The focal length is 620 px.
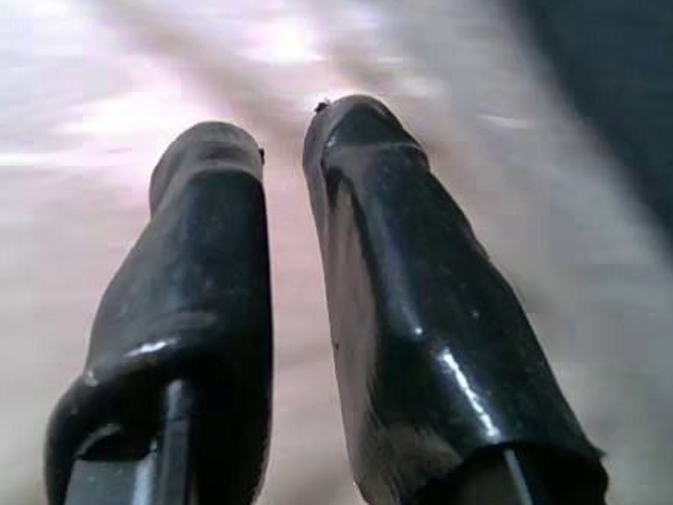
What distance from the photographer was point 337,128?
85 mm

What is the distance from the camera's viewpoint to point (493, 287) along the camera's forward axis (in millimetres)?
63

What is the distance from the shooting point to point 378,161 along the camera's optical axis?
0.238 feet

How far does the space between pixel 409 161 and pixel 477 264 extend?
1.6cm

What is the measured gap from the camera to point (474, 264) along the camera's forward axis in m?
0.063

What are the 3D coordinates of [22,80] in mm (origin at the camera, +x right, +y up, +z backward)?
(-79, 43, -145)

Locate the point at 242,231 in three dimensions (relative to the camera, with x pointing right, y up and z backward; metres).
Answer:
(-0.010, 0.002, -0.063)

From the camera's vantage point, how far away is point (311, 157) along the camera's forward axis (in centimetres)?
9.2

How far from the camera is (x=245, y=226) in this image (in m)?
0.064

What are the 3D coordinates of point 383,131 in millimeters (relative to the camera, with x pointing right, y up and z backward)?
(6, 16, -81)

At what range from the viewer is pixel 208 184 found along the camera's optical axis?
67mm

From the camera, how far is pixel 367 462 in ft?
0.229

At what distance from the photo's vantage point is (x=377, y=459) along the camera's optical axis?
2.63 inches
